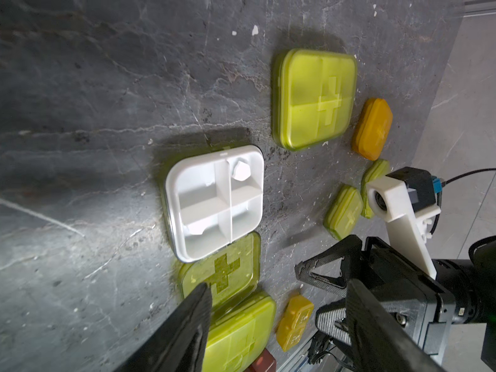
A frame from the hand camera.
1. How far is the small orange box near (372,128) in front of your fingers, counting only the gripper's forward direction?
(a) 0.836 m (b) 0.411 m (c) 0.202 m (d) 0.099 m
c
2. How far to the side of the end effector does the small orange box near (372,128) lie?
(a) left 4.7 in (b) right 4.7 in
b
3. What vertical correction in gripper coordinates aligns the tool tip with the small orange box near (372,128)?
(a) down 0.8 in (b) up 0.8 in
b
